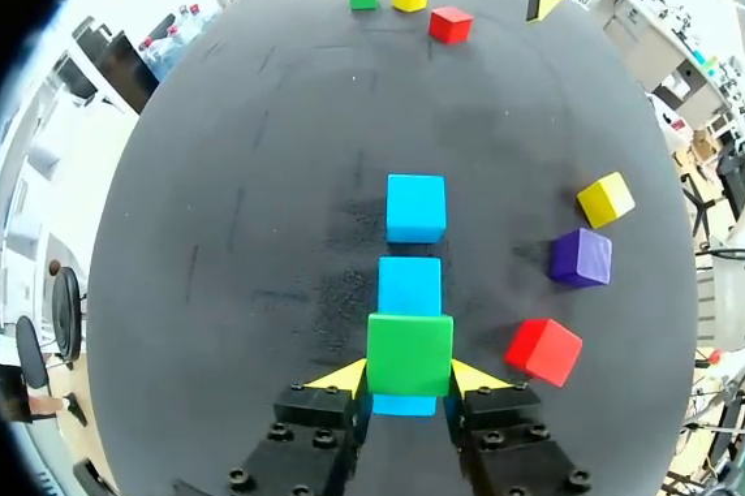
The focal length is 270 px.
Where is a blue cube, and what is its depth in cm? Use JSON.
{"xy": [416, 198], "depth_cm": 14.0}
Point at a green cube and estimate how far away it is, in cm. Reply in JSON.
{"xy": [408, 348], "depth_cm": 9.0}
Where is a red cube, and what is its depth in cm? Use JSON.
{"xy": [543, 350], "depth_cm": 12.8}
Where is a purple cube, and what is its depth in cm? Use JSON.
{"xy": [581, 253], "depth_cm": 14.0}
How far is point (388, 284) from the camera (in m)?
0.13
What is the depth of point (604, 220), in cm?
16.3
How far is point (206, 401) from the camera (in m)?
0.13
